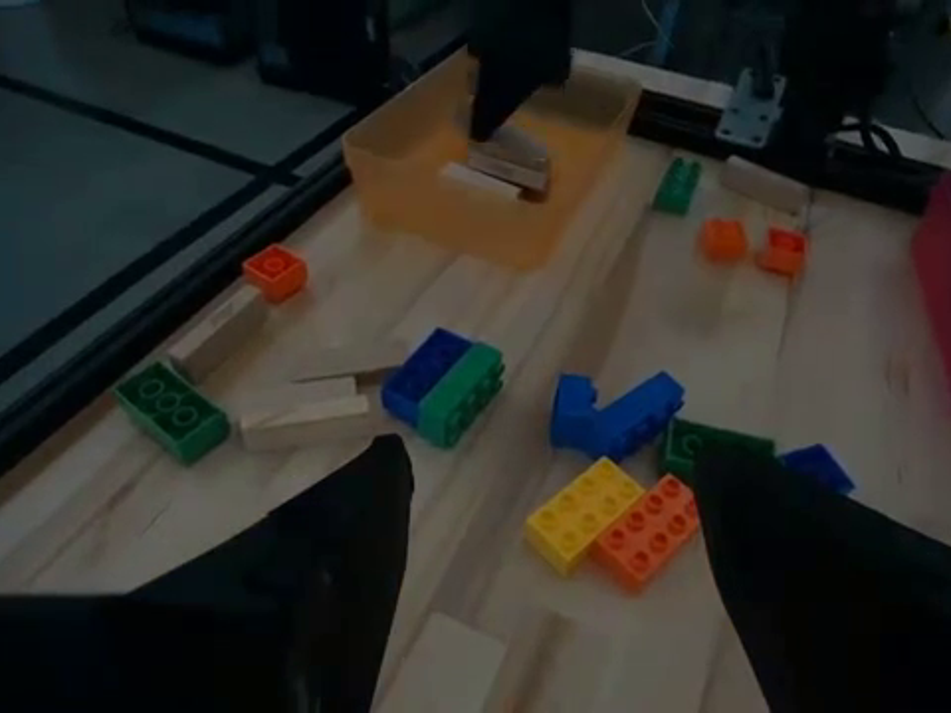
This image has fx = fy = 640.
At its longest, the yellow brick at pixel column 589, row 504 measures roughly 66 millimetres.
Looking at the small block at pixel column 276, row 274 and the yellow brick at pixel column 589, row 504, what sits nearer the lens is the yellow brick.
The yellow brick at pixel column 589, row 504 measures 30 millimetres across.
